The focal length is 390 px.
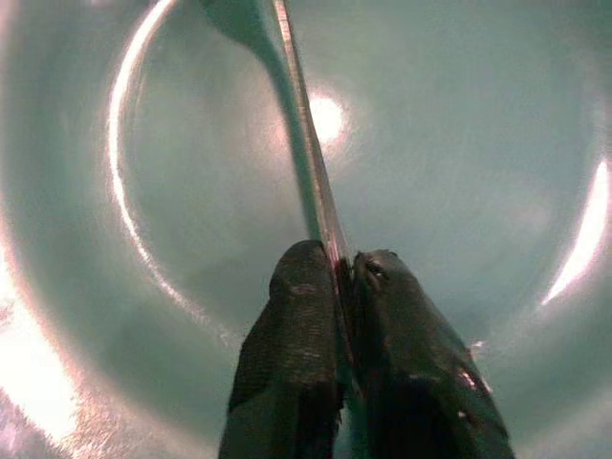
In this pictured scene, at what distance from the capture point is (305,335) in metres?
0.064

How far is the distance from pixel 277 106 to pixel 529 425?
106mm

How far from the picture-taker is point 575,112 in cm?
11.4

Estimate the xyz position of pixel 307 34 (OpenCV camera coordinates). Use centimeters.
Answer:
(-0.1, -5.6, 11.3)

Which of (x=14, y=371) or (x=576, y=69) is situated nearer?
(x=14, y=371)

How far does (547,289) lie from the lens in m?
0.108

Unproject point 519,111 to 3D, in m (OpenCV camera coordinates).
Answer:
(0.062, -0.035, 0.114)

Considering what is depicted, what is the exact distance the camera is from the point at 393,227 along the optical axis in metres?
0.110

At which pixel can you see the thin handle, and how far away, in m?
(311, 163), 0.112 m

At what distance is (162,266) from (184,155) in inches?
1.26

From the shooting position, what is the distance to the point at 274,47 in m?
0.115

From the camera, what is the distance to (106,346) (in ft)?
0.323

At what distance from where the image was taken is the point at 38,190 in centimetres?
10.3

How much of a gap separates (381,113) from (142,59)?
0.232ft

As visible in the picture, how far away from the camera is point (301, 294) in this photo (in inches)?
2.84

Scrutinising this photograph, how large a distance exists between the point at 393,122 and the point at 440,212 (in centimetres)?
2.9
